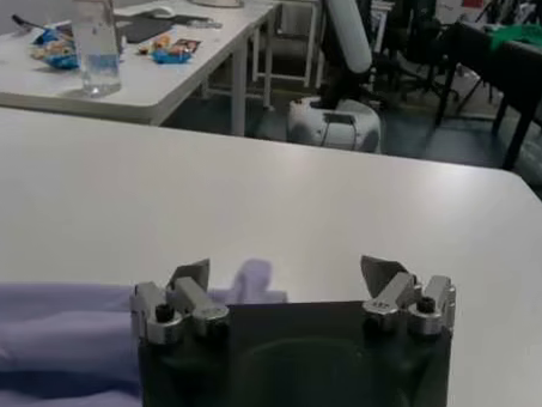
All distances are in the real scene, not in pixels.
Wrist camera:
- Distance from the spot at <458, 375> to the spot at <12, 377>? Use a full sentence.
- Measured in 3D, the distance from the spot at <12, 377> to the spot at <458, 375> is 30.7 cm.
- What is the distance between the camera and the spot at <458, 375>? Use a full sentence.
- Along the camera's viewing axis, the spot at <458, 375> is 27.9 cm out.
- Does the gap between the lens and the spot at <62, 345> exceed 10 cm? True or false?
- True.
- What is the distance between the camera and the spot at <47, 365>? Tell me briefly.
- The spot at <47, 365> sits 26.3 cm from the camera.
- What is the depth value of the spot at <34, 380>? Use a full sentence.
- Looking through the camera, the spot at <34, 380> is about 26.3 cm away.
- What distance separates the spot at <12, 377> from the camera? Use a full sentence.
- The distance from the camera to the spot at <12, 377> is 26.3 cm.
